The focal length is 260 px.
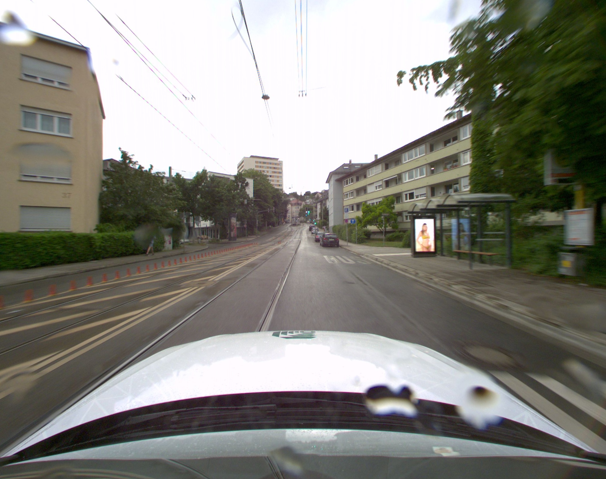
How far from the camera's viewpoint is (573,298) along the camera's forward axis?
18.2ft

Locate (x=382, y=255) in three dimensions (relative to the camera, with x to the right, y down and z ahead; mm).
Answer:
(4403, 864, 15119)

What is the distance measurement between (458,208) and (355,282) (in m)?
7.72

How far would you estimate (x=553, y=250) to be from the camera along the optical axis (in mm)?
8165

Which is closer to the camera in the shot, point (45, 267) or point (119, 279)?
point (119, 279)

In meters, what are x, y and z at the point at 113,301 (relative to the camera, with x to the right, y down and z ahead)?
(-4.37, 1.40, 5.94)

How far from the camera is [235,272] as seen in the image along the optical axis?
990cm

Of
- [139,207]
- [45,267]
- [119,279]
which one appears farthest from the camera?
[139,207]

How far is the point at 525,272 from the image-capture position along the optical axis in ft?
27.7

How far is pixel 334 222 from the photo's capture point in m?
58.7

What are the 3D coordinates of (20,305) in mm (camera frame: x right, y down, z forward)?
(-6355, 1466, 5683)

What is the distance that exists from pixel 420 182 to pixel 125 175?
110 feet

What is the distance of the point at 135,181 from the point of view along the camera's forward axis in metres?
23.2

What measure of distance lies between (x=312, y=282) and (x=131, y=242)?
15679 millimetres

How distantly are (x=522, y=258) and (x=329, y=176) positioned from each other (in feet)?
179

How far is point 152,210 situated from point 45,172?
27.3 feet

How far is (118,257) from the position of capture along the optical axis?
1670 cm

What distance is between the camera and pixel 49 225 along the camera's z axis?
14346 mm

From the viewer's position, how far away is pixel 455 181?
105 feet

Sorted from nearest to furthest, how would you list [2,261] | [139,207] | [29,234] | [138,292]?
[138,292] < [2,261] < [29,234] < [139,207]

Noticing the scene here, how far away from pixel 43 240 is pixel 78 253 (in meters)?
1.84

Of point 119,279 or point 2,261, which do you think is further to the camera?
point 2,261

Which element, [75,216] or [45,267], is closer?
[45,267]
